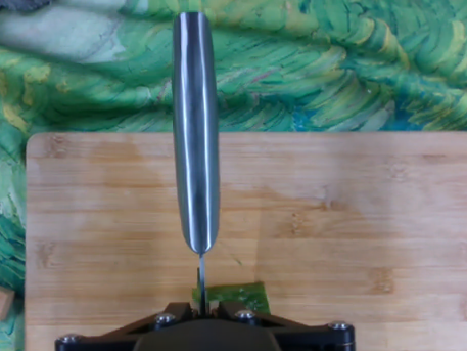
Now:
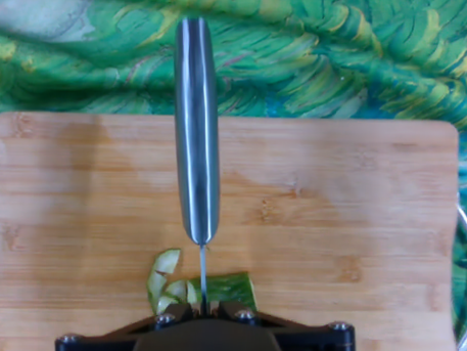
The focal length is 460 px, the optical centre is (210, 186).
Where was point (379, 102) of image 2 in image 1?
[407, 114]
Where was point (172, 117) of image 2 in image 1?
hidden
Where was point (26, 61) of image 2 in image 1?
[60, 83]
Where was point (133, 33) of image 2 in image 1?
[162, 52]
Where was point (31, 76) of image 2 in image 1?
[64, 97]
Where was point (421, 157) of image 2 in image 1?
[451, 167]
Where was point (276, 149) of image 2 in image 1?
[305, 163]
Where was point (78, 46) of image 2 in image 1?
[109, 66]
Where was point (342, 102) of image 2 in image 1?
[370, 115]
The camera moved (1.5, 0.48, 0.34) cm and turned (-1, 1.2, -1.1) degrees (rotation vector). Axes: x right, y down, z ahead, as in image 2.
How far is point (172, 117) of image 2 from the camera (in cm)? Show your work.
In image 1: hidden, so can't triangulate
Estimated depth ≈ 33.7 cm
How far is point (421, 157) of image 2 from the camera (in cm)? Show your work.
In image 1: (451, 167)
Lens distortion: small
With the camera's turn undone = (451, 167) rotated by (1, -1.2, 1.1) degrees = (439, 164)
Parallax in x = 439 - 421 = 18 px
Pixels from centre = 439 - 210 = 229 px
Depth = (focal length × move right - pixels from centre × move ahead) / parallax = (460 × 1.5 - 229 × 0.34) / 18 = (690 - 77.86) / 18 = 612.14 / 18 = 34.0 cm
